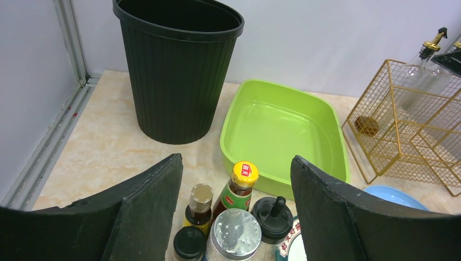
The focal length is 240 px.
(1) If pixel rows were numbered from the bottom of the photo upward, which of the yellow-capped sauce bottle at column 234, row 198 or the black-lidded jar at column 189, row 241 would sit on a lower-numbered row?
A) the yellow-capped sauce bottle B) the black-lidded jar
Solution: B
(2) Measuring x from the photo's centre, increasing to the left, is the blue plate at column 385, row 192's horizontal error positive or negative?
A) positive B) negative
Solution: B
